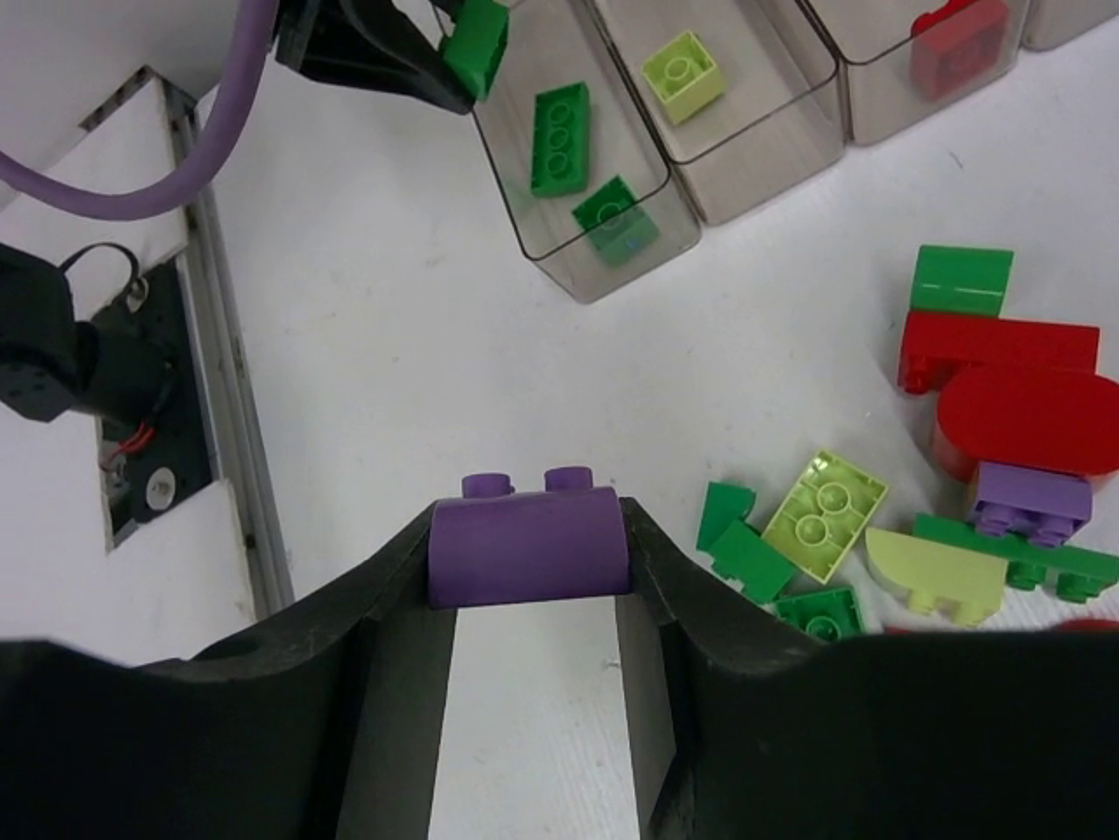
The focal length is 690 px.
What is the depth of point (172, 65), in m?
0.626
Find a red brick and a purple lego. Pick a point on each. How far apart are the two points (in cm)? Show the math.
Red brick: at (953, 35), depth ≈ 27.6 cm
Purple lego: at (523, 546), depth ≈ 11.5 cm
Offset in the image plane ≈ 24.2 cm
Depth offset = 27.6 − 11.5 = 16.1 cm
Total distance = √(offset in the image plane² + depth offset²) = √(24.2² + 16.1²) = 29.1 cm
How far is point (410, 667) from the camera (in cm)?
9.6
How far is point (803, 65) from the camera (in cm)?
34.7
